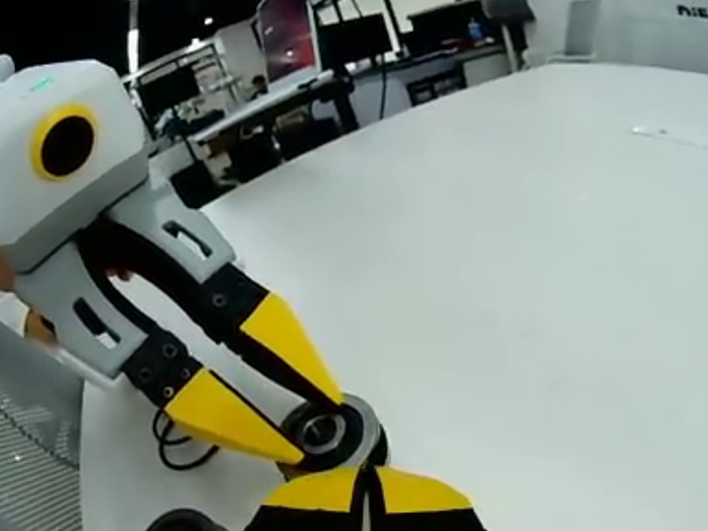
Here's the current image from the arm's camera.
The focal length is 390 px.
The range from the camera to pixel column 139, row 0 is 103.3 inches.
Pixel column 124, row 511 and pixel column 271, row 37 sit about 35.1 inches from each other.
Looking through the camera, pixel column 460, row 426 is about 5.4 inches away.
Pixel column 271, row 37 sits 30.0 inches from the camera.
